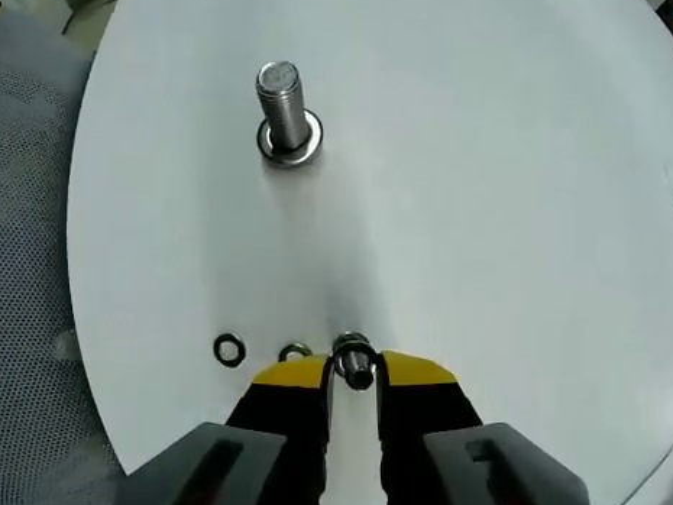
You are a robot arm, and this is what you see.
The white tabletop at 511,164 from the washer at 353,359, distance?
Answer: 15.8 centimetres.
In this picture, how far from the camera is the white tabletop at 511,164?
Answer: 17.4 centimetres.
Looking at this photo, is the washer at 353,359 farther from the camera than point 447,256? Answer yes or no.
Answer: No.
What's the distance between point 259,132 and point 494,74?
Answer: 18.2 centimetres.
the depth at point 259,132?
Answer: 15.9 centimetres.
How far off is point 505,277 from whoever took this picture?
Answer: 16.5 centimetres.
If I'm looking through this camera, how far away is point 494,74?
Answer: 18.4 centimetres.
Point 155,217 — depth?
Answer: 16.7 centimetres.
